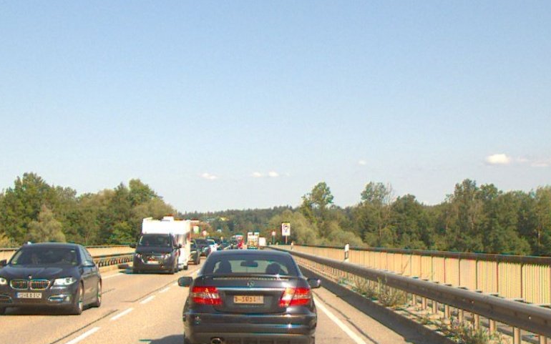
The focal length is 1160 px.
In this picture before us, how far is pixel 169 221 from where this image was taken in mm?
63559

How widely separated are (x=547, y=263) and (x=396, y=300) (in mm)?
7733

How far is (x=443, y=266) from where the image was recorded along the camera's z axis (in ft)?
89.9

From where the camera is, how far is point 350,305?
95.9ft

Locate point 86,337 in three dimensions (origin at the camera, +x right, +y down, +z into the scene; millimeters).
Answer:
(-3204, 2665, 19472)

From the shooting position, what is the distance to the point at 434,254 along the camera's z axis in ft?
93.4

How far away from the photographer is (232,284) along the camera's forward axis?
13.6 m

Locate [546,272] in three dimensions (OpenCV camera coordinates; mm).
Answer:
(4166, 1467, 17758)

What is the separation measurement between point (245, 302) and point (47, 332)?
7.92m

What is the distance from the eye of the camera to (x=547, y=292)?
58.3 ft

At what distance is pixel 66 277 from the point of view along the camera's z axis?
78.4ft

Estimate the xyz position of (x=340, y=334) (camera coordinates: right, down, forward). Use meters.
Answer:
(1.14, 2.69, 20.03)

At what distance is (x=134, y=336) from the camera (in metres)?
19.6

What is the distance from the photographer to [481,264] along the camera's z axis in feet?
74.8
